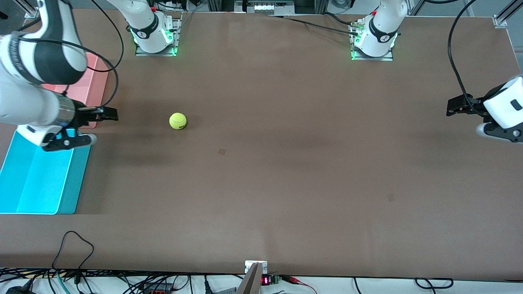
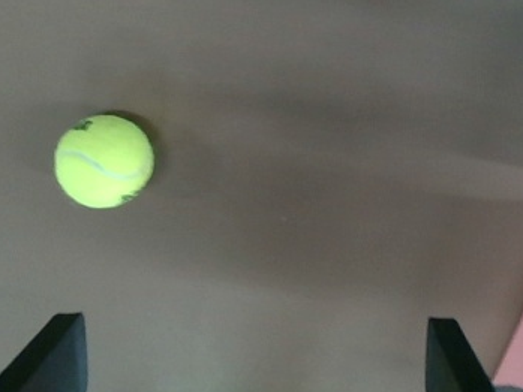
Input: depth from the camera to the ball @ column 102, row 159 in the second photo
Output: 400 millimetres
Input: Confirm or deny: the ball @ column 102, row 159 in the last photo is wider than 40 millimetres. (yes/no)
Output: yes
